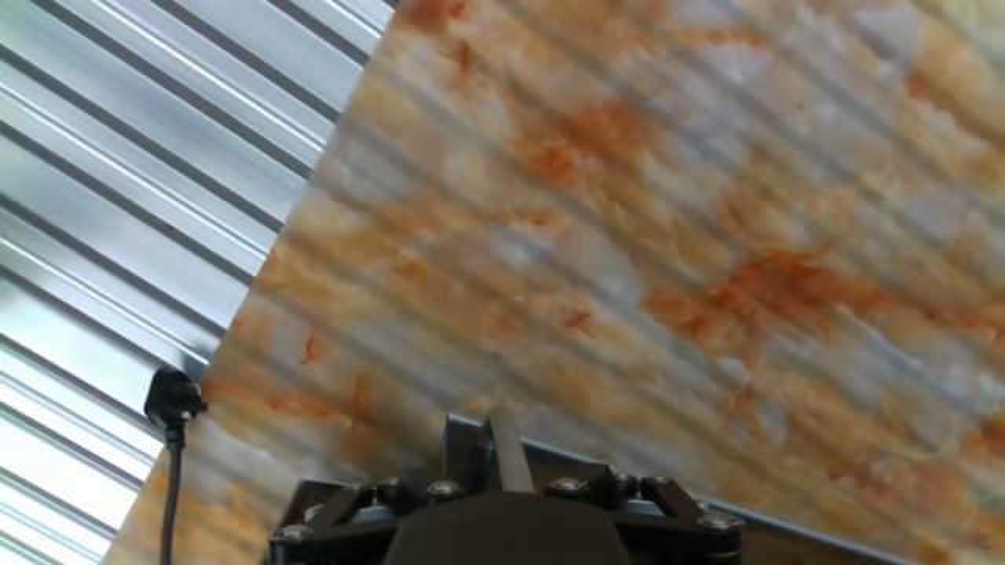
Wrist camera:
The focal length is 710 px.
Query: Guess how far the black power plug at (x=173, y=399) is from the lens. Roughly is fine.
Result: approx. 0.45 metres
